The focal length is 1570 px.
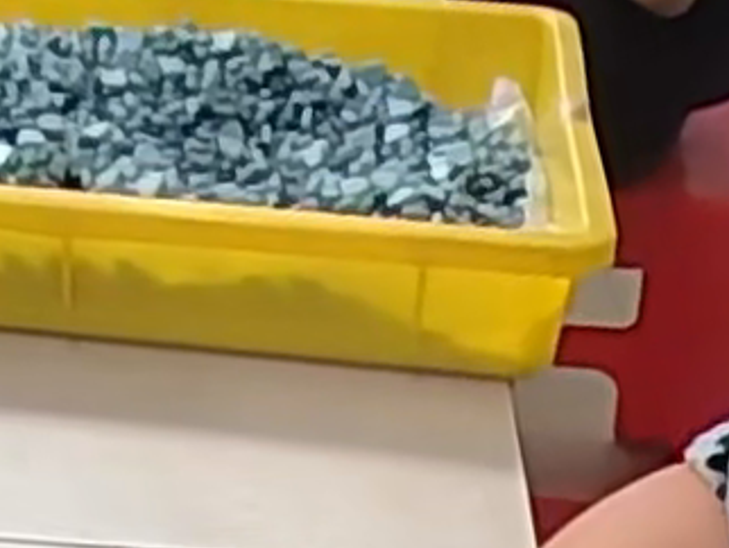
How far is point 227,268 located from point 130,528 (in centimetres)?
10.9

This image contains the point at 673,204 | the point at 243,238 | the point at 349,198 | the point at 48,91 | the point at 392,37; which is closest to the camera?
the point at 243,238

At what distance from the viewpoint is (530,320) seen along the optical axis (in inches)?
21.49

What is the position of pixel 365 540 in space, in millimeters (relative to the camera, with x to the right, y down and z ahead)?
(0, 81, 474)

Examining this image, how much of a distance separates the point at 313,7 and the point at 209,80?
0.200ft

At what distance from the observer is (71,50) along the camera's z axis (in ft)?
2.26

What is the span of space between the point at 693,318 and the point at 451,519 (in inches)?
50.11

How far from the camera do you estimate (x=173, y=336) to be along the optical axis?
56.6cm

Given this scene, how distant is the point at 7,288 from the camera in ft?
1.84

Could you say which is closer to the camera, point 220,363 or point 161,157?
point 220,363

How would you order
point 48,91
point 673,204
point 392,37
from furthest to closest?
1. point 673,204
2. point 392,37
3. point 48,91

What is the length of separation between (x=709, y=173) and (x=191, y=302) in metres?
1.18

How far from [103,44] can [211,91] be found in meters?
0.05

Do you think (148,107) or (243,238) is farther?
(148,107)

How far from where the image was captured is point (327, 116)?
0.70 m

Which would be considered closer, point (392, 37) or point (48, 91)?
point (48, 91)

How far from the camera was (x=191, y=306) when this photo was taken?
1.818ft

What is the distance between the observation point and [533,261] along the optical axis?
0.53 metres

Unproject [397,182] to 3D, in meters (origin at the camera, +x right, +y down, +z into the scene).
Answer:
(0.012, -0.035, 0.606)

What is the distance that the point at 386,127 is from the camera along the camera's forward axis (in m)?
0.70

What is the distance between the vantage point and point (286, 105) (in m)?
0.70

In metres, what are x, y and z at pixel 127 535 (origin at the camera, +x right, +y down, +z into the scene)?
(-0.071, 0.079, 0.466)

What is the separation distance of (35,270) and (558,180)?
0.685 feet
